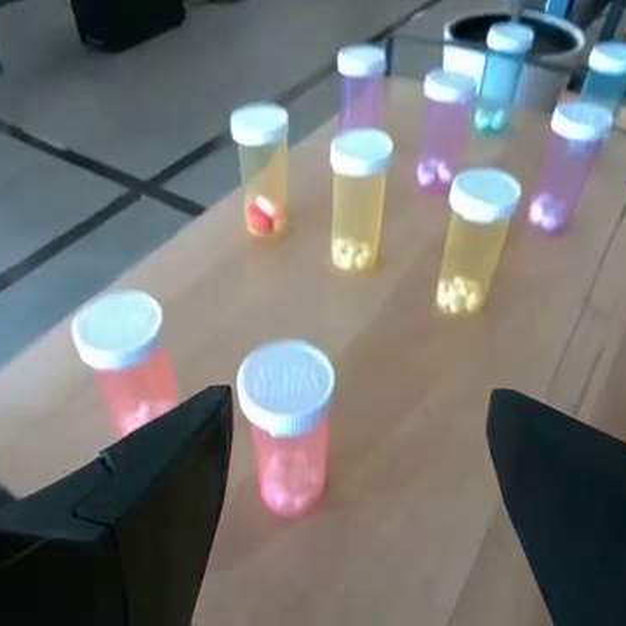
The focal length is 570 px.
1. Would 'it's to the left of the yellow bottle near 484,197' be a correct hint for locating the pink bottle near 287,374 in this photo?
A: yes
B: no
A: yes
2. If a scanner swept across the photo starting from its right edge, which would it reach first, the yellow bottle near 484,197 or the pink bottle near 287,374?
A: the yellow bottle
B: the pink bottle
A: the yellow bottle
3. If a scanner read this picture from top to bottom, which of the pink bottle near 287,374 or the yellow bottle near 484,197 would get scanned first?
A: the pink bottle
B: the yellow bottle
B: the yellow bottle
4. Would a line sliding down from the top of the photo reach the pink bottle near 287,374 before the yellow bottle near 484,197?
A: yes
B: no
B: no
